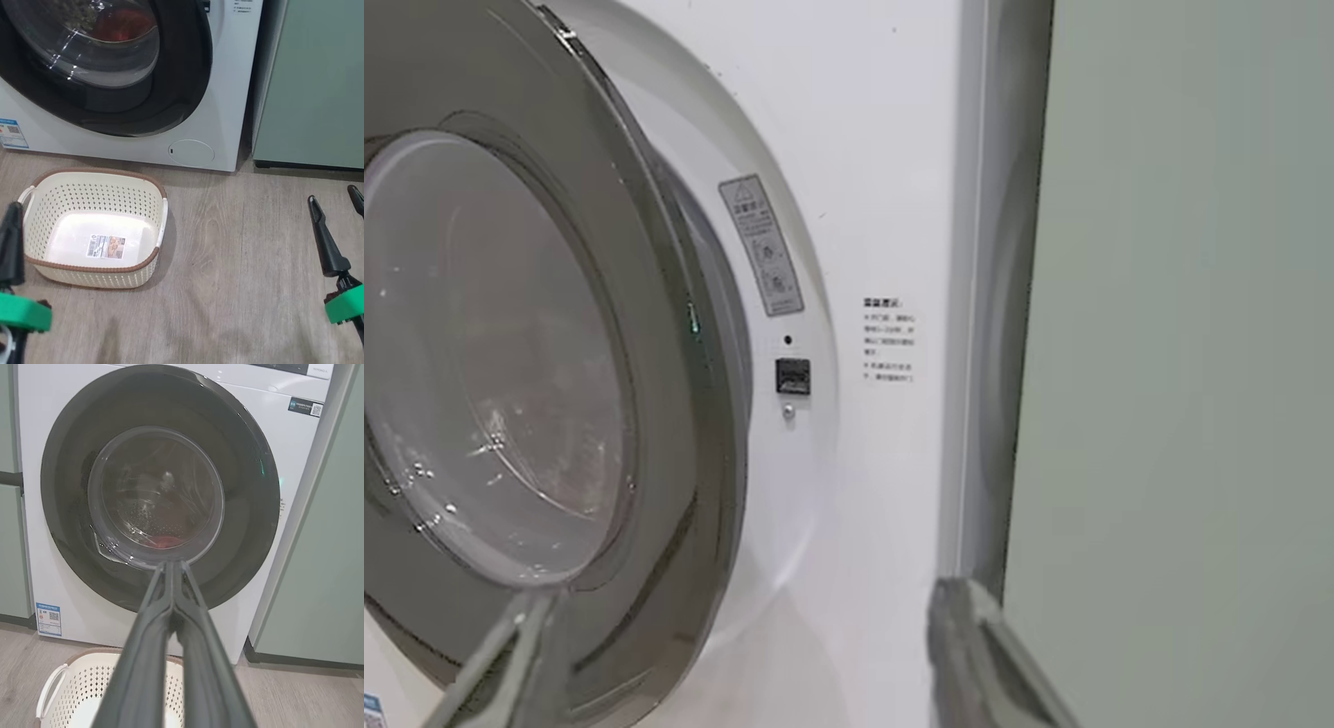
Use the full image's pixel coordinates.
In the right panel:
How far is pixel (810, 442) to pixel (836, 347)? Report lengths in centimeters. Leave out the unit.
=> 7.1
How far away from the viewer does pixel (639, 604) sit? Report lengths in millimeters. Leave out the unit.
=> 519
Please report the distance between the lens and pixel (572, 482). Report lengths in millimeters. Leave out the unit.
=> 616
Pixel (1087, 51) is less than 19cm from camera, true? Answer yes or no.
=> No.
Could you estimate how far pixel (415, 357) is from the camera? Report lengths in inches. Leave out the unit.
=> 25.7
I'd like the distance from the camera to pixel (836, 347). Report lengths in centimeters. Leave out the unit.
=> 51.5
